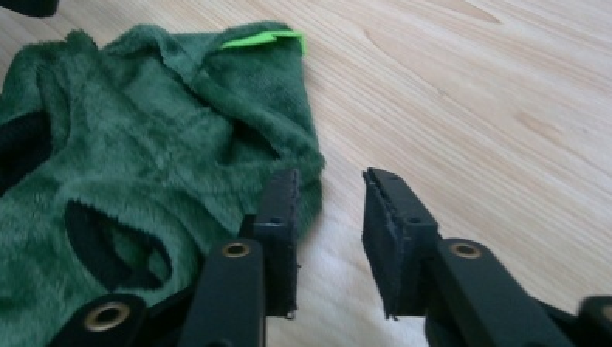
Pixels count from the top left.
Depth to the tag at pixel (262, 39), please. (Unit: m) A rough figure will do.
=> 0.17
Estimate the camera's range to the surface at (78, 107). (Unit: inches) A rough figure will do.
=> 6
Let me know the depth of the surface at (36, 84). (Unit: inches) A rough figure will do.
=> 6
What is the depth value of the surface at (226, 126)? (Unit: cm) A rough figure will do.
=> 15
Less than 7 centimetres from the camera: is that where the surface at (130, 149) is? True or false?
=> False
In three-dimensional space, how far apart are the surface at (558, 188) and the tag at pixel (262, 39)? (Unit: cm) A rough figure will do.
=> 15
